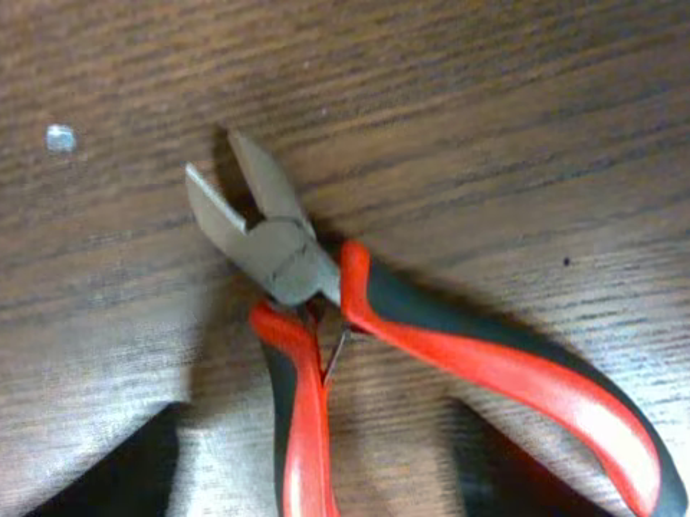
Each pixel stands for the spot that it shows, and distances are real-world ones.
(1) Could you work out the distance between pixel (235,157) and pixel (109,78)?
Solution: roughly 0.026 m
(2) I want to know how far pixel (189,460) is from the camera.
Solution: Roughly 0.104 m.
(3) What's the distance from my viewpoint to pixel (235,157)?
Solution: It's 0.084 m away.
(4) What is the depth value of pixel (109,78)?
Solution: Estimated at 0.081 m.
